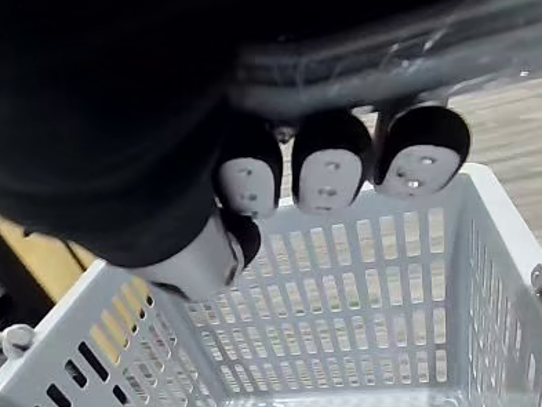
### Please identify which of the bar @ (477, 29) and point (366, 253) is nearest the camera.
bar @ (477, 29)

### Which sits closer to the camera, point (428, 386) or point (516, 358), in this frame?
point (516, 358)

### Straight-line distance, the bar @ (477, 29) to point (516, 358), in metres? Roughly is fine. Digits only.
0.17

### How far is point (288, 275) from where the picture was taken, in metres? Roughly is fine. Digits only.
0.32

### What is the distance between the camera and point (148, 395), in metres? Roughly is fine. Digits only.
0.30

### Checking: how far is point (410, 249) from my camera right now, in metres? Roughly is fine. Digits only.
0.29

### Guess how far point (443, 116) is from the lens. Report lengths in metres. Roughly is fine. Digits only.
0.08

### I'd like to know the distance between point (148, 395) and point (428, 386). Report lengths in metres. Roughly is fine. Digits only.
0.23

